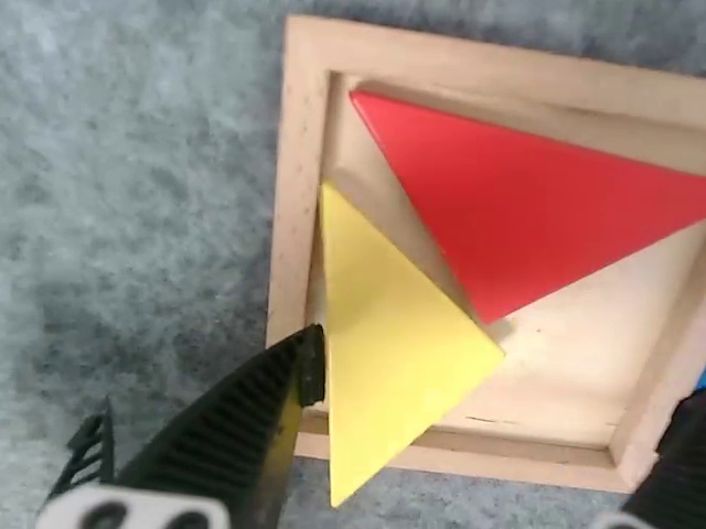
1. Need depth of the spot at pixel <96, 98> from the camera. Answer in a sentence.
It's roughly 127 mm from the lens.
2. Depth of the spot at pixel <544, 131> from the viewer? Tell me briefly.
Estimated at 122 mm.
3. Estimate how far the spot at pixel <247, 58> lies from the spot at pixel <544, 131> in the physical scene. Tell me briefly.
About 74 mm, straight-line.
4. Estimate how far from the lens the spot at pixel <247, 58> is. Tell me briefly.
Depth: 122 mm.
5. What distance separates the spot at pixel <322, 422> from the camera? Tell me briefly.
Estimated at 158 mm.
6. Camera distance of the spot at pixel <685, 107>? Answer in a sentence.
The camera is 114 mm from the spot at pixel <685, 107>.
